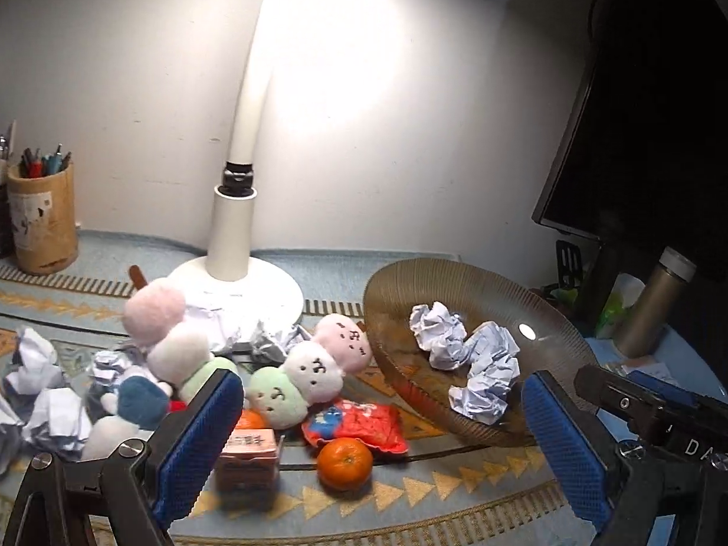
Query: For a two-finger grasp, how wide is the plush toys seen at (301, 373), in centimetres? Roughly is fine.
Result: 5 centimetres
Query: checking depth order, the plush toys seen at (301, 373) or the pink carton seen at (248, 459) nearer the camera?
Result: The pink carton
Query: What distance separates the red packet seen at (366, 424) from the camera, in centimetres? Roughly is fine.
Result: 27 centimetres
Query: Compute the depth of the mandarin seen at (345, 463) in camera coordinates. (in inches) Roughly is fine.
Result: 9 inches
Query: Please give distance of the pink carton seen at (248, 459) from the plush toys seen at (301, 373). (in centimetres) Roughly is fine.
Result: 9 centimetres
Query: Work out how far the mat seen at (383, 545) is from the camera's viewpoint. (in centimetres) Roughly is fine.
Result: 20 centimetres
